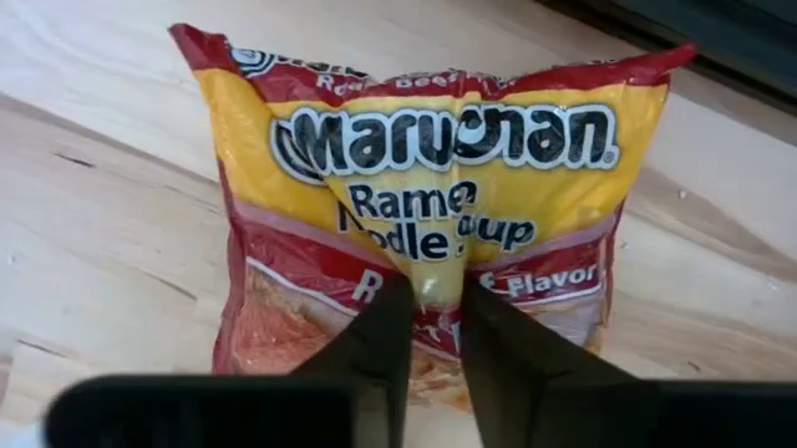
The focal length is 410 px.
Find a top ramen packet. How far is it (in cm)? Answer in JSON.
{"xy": [438, 176], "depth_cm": 8.7}
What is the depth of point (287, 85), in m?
0.09
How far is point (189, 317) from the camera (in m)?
0.15
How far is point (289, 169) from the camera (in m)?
0.10
